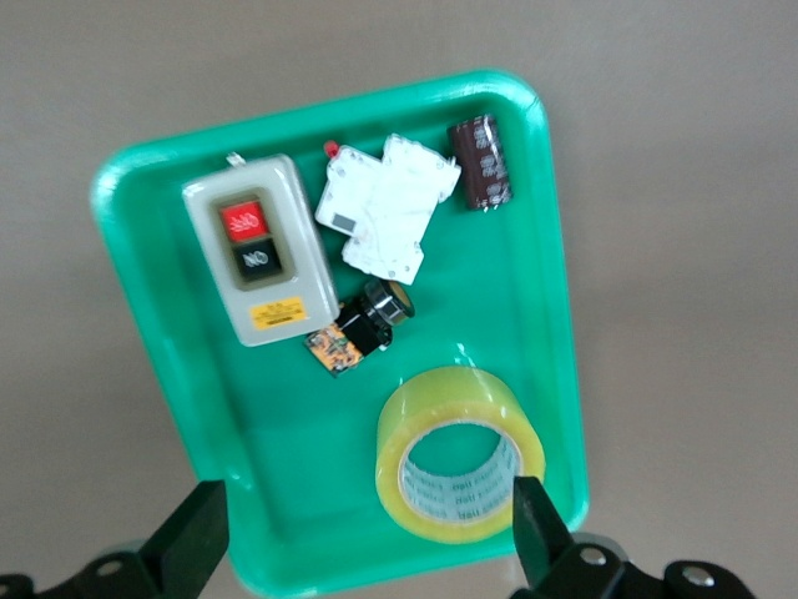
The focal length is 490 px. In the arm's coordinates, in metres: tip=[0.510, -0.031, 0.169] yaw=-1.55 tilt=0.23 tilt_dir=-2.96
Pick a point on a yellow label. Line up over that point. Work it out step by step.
Yellow label: at (287, 311)
Where the gripper would land: (377, 334)
Error right in the picture ≈ -0.050 m
Error up in the picture ≈ 0.024 m
Picture right, in the arm's axes = (cos(yaw), sin(yaw)) = (cos(-1.55), sin(-1.55)) = (0.021, -1.000)
Picture up, in the arm's axes = (-sin(yaw), cos(yaw)) = (1.000, 0.021)
Move = error right · picture right + error up · picture up = -0.050 · (0.021, -1.000) + 0.024 · (1.000, 0.021) = (0.023, 0.051) m
Goal = tip + move = (0.510, -0.031) + (0.023, 0.051) = (0.533, 0.020) m
Length of the move = √(0.023² + 0.051²) = 0.056 m
Lined up before the move (within 0.02 m)? 0.056 ≥ 0.02, so no
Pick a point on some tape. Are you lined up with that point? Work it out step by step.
Tape: at (464, 508)
Where the gripper would land: (377, 334)
Error right in the picture ≈ 0.056 m
Error up in the picture ≈ -0.132 m
Picture right, in the arm's axes = (cos(yaw), sin(yaw)) = (cos(-1.55), sin(-1.55)) = (0.021, -1.000)
Picture up, in the arm's axes = (-sin(yaw), cos(yaw)) = (1.000, 0.021)
Move = error right · picture right + error up · picture up = 0.056 · (0.021, -1.000) + (-0.132) · (1.000, 0.021) = (-0.131, -0.059) m
Goal = tip + move = (0.510, -0.031) + (-0.131, -0.059) = (0.379, -0.090) m
Length of the move = √((-0.131)² + (-0.059)²) = 0.144 m
Lined up (within 0.02 m)? 0.144 ≥ 0.02, so no
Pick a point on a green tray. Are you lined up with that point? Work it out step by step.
Green tray: at (276, 427)
Where the gripper would land: (377, 334)
Error right in the picture ≈ -0.077 m
Error up in the picture ≈ -0.079 m
Picture right, in the arm's axes = (cos(yaw), sin(yaw)) = (cos(-1.55), sin(-1.55)) = (0.021, -1.000)
Picture up, in the arm's axes = (-sin(yaw), cos(yaw)) = (1.000, 0.021)
Move = error right · picture right + error up · picture up = -0.077 · (0.021, -1.000) + (-0.079) · (1.000, 0.021) = (-0.081, 0.075) m
Goal = tip + move = (0.510, -0.031) + (-0.081, 0.075) = (0.429, 0.044) m
Length of the move = √((-0.081)² + 0.075²) = 0.110 m
Lined up (within 0.02 m)? 0.110 ≥ 0.02, so no
